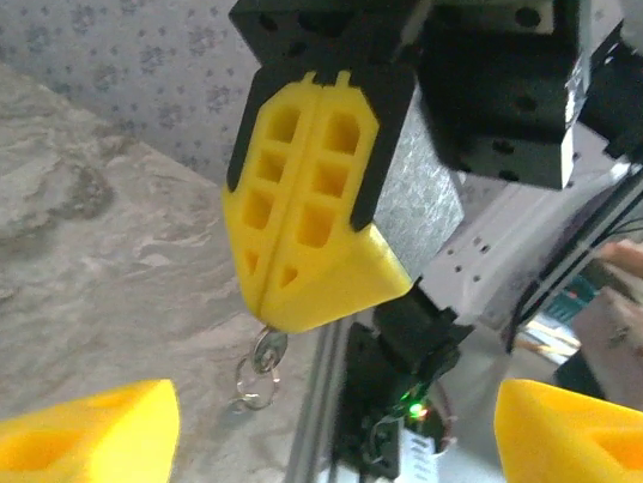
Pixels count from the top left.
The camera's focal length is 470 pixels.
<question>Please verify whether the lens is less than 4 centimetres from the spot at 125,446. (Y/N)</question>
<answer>N</answer>
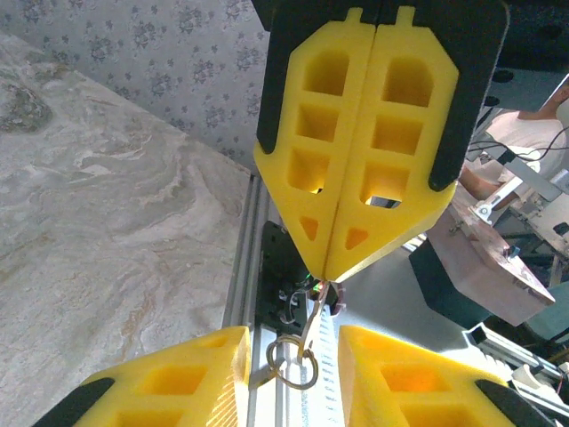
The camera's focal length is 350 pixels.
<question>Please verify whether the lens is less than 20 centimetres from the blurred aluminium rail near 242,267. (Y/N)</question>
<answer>N</answer>
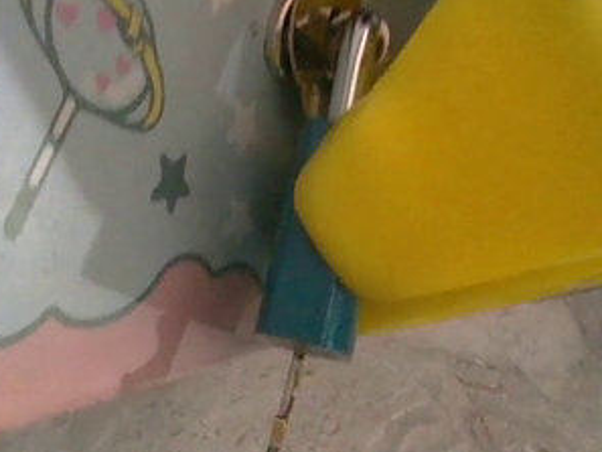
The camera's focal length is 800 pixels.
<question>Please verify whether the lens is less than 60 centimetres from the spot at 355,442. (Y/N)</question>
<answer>Y</answer>
